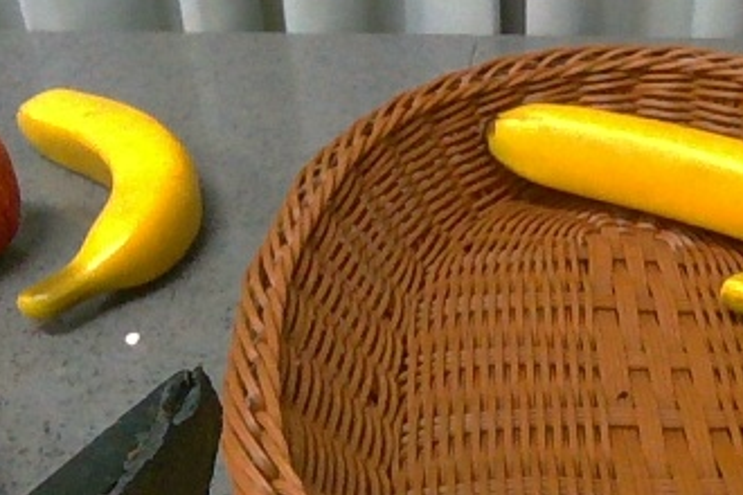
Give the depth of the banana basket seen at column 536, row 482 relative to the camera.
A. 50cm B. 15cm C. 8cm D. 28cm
D. 28cm
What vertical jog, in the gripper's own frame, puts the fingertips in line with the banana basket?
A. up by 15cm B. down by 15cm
B. down by 15cm
